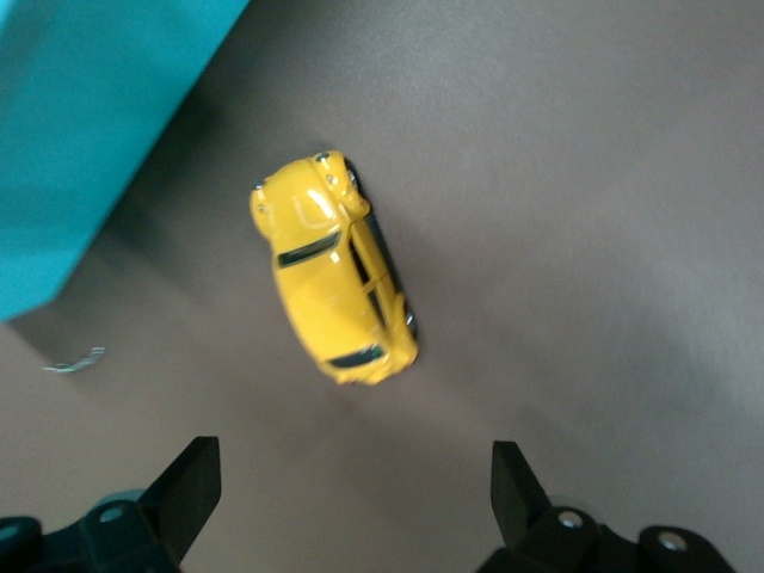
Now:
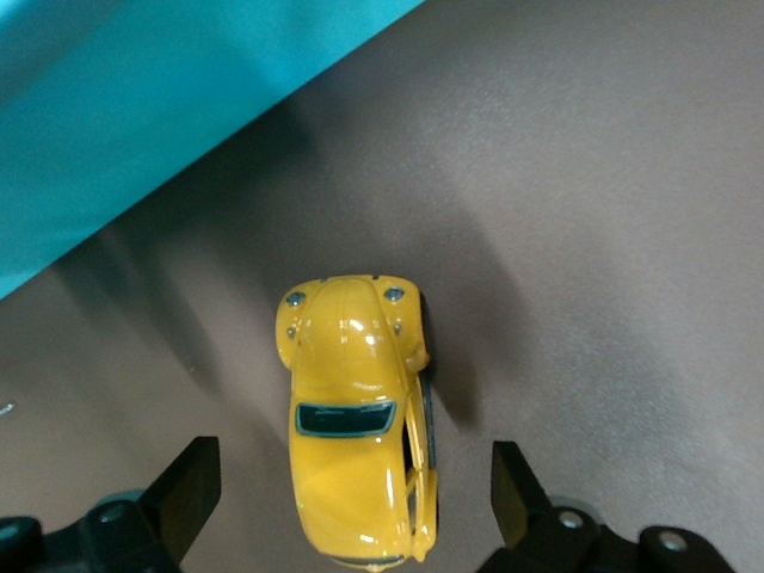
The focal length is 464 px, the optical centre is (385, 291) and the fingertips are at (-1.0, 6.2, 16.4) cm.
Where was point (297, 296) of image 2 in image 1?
[260, 183]
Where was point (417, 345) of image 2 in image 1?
[349, 189]
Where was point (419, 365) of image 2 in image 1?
[359, 208]
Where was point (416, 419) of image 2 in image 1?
[364, 243]
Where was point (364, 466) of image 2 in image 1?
[327, 274]
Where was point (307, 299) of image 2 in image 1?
[266, 182]
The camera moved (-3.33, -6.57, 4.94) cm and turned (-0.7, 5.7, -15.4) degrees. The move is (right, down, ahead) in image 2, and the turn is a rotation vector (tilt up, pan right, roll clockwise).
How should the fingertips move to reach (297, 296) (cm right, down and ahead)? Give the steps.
Same point in image 1: (260, 183)
Lens distortion: small
Without the rotation = (260, 183) rotated by (0.7, -5.7, 15.4) degrees = (245, 137)
Shift in y = 137 − 296 = -159 px
Pixels from centre = 137 − 291 = -154 px
Depth = (focal length × move down − pixels from centre × move ahead) / shift = (464 × (-6.57) − (-154) × 4.94) / (-159) = (-3048.48 − (-760.76)) / (-159) = -2287.72 / (-159) = 14.4 cm
Right of the camera = (x − centre x) × depth / focal length = (297 − 385) × 14.4 / 464 = -2.7 cm
Down from the camera = (y − centre y) × depth / focal length = (296 − 291) × 14.4 / 464 = 0.2 cm
Offset = (right, down, depth) − fingertips = (-2.7, 0.2, 14.4) − (-1.0, 6.2, 16.4) = (-1.7, -6.0, -2.0) cm
Would the fingertips close on that exact spot? no
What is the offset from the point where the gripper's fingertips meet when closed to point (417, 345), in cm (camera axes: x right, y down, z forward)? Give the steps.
Same point in image 1: (349, 189)
Lens distortion: small
Without the rotation = (349, 189) rotated by (0.7, -5.7, 15.4) degrees = (332, 170)
Shift in y = 170 − 345 = -175 px
Pixels from centre = 170 − 291 = -121 px
Depth = (focal length × move down − pixels from centre × move ahead) / shift = (464 × (-6.57) − (-121) × 4.94) / (-175) = (-3048.48 − (-597.74)) / (-175) = -2450.74 / (-175) = 14.0 cm
Right of the camera = (x − centre x) × depth / focal length = (417 − 385) × 14.0 / 464 = 1.0 cm
Down from the camera = (y − centre y) × depth / focal length = (345 − 291) × 14.0 / 464 = 1.6 cm
Offset = (right, down, depth) − fingertips = (1.0, 1.6, 14.0) − (-1.0, 6.2, 16.4) = (2.0, -4.6, -2.4) cm
Would the fingertips close on that exact spot? no
